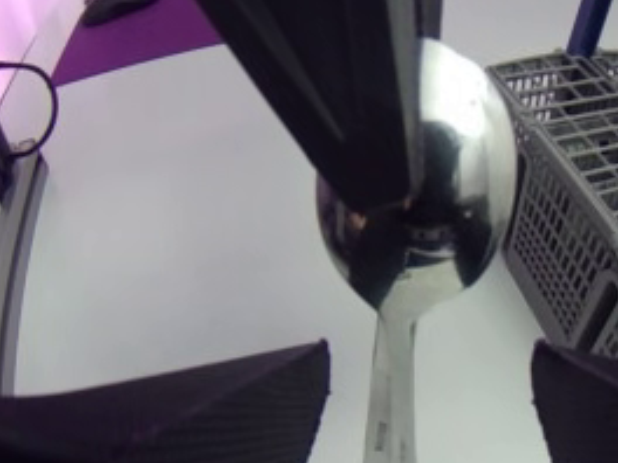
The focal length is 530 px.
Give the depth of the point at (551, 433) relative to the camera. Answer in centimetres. 10.1 centimetres
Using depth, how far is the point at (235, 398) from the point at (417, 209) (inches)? 1.6 inches
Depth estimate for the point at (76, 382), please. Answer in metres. 0.326 metres
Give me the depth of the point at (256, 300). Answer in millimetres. 355 millimetres
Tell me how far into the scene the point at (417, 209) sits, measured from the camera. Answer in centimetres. 7.7 centimetres
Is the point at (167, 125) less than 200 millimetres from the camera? No
